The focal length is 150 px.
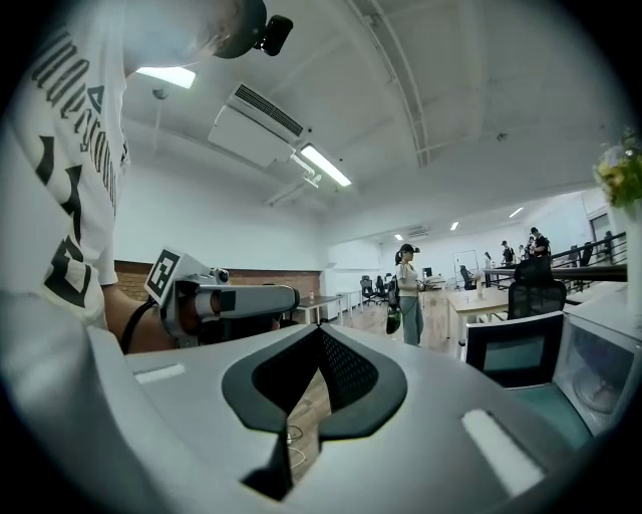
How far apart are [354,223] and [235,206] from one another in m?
2.804

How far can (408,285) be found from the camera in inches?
69.04

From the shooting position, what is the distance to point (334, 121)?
192.5cm

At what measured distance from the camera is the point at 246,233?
2679 mm

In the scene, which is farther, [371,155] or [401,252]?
[371,155]

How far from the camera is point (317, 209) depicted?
13.987ft

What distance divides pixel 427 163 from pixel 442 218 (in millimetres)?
1282

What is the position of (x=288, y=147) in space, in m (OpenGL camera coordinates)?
(-0.423, 1.344, -1.675)

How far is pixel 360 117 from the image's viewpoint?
185.6cm

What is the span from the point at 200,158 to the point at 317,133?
2.023 meters

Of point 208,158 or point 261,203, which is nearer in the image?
point 208,158

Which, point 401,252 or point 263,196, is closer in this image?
point 401,252

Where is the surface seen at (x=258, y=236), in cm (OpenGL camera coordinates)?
(-125.7, 33.8, -287.5)

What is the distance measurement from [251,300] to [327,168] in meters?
2.525

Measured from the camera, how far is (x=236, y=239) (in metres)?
2.511

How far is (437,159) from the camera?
259.2 centimetres

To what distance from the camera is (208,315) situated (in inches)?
5.53

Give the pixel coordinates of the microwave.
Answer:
(598, 360)
